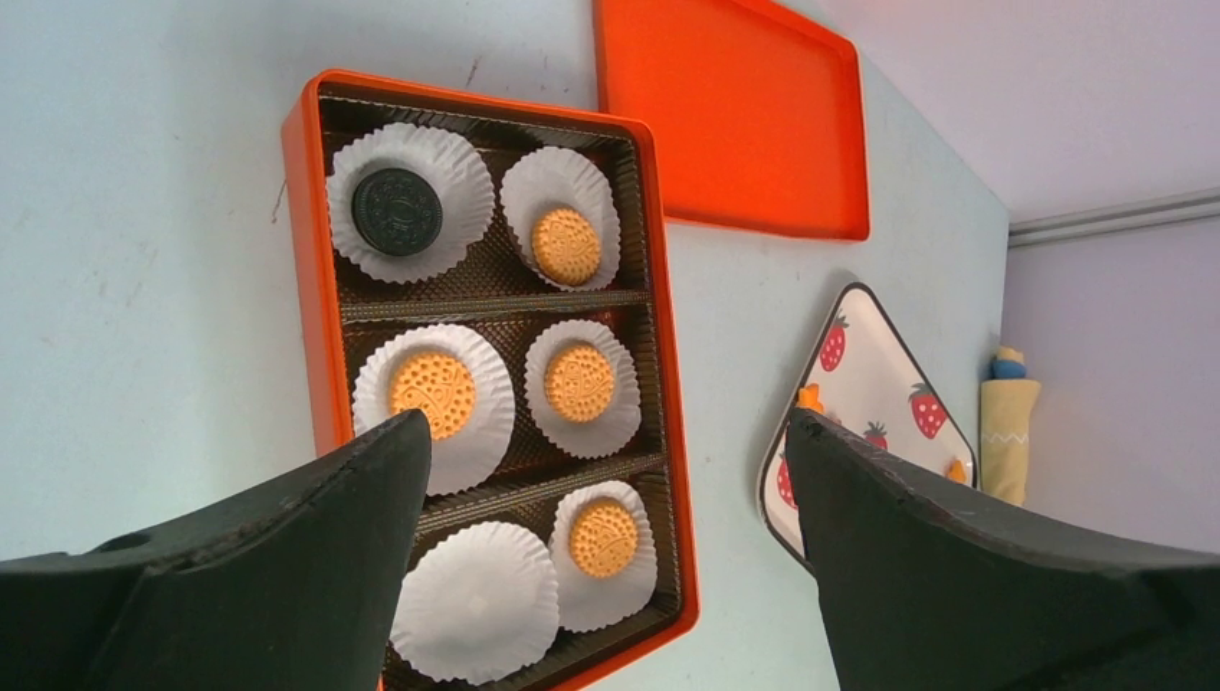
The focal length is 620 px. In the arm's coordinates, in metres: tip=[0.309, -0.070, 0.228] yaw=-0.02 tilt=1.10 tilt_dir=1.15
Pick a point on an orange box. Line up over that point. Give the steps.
Orange box: at (341, 87)
Spot straight below the gripper: (354, 411)
Gap right in the picture ~ -0.024 m
Gap up in the picture ~ 0.148 m
Picture right, in the arm's axes = (cos(yaw), sin(yaw)) = (cos(-0.02), sin(-0.02)) = (1.000, -0.020)
Picture up, in the arm's axes = (-sin(yaw), cos(yaw)) = (0.020, 1.000)
Move = gap right * picture right + gap up * picture up = -0.024 * (1.000, -0.020) + 0.148 * (0.020, 1.000) = (-0.021, 0.148) m
Target = tip + move = (0.309, -0.070) + (-0.021, 0.148) = (0.288, 0.078) m
Length of the move = sqrt((-0.021)**2 + 0.148**2) = 0.149 m
Lined up already (within 0.02 m)? 0.149 >= 0.02, so no
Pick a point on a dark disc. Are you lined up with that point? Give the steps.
Dark disc: at (396, 202)
Spot straight below the gripper: (354, 411)
Gap right in the picture ~ 0.014 m
Gap up in the picture ~ 0.110 m
Picture right, in the arm's axes = (cos(yaw), sin(yaw)) = (cos(-0.02), sin(-0.02)) = (1.000, -0.020)
Picture up, in the arm's axes = (-sin(yaw), cos(yaw)) = (0.020, 1.000)
Move = gap right * picture right + gap up * picture up = 0.014 * (1.000, -0.020) + 0.110 * (0.020, 1.000) = (0.016, 0.110) m
Target = tip + move = (0.309, -0.070) + (0.016, 0.110) = (0.325, 0.040) m
Length of the move = sqrt(0.016**2 + 0.110**2) = 0.111 m
Lined up (within 0.02 m)? 0.111 >= 0.02, so no
